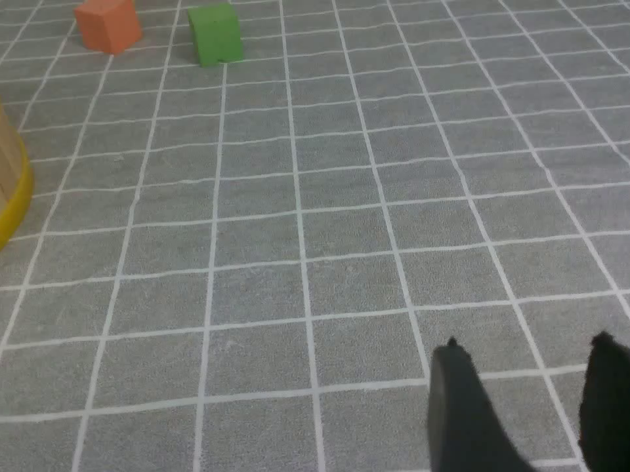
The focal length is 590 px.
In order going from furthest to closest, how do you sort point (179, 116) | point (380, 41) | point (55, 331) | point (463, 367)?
1. point (380, 41)
2. point (179, 116)
3. point (55, 331)
4. point (463, 367)

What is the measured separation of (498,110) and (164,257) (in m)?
0.24

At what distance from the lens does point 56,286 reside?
31.2 cm

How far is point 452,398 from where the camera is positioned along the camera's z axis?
92mm

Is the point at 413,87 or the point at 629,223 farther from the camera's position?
the point at 413,87

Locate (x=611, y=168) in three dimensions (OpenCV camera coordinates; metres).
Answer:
(0.174, -0.040, 0.358)

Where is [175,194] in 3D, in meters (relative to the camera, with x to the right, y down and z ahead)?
(-0.086, -0.026, 0.365)

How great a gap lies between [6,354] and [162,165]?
157 millimetres

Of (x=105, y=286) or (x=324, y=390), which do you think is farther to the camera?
(x=105, y=286)

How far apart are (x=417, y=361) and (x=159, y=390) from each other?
4.53 inches

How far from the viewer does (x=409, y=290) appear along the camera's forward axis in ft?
0.97

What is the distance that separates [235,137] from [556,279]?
22.4 cm

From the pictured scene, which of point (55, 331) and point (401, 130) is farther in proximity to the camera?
point (401, 130)

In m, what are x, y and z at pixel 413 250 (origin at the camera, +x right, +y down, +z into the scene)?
(0.052, 0.008, 0.317)

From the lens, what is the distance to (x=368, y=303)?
291 mm

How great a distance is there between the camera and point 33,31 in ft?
1.85

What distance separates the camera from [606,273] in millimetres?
297

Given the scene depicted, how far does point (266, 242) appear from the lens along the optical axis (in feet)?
1.08

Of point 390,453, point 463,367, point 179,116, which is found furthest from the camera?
point 179,116

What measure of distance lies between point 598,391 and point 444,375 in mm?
27

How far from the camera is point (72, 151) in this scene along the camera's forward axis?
1.340ft

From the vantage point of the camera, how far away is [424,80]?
0.45m

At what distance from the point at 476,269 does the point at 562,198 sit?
0.254ft
